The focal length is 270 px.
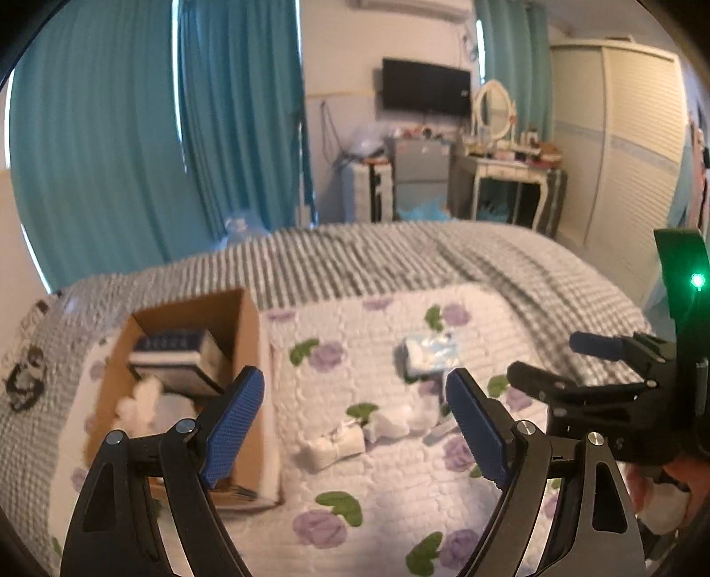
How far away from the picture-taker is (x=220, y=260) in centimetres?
51.7

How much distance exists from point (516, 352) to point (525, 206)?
2.32 meters

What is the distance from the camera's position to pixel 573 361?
287 millimetres

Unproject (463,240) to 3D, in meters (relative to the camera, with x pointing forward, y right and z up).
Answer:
(0.560, 0.247, 0.127)

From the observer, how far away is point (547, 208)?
6.012 ft

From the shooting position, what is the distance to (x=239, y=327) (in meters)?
0.24

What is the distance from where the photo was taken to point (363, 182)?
5.246 ft

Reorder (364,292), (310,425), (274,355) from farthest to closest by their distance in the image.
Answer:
(364,292) → (274,355) → (310,425)

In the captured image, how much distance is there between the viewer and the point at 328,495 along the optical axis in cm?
21.0

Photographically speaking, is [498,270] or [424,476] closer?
[424,476]

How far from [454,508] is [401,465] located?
74mm

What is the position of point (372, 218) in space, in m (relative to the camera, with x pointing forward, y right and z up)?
(1.753, 0.139, 0.527)

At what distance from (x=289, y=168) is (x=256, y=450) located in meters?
2.07

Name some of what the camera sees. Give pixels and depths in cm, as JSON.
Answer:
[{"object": "bed", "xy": [400, 258], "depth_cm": 51.2}, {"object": "white quilt", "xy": [400, 466], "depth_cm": 23.7}, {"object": "light-blue packet", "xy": [428, 353], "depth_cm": 32.4}, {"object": "cardboard box", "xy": [249, 337], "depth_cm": 25.2}]

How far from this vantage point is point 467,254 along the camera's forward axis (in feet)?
1.68

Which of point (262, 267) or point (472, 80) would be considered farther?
point (472, 80)

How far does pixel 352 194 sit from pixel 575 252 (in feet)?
6.50

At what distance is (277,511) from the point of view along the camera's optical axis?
19.6 centimetres
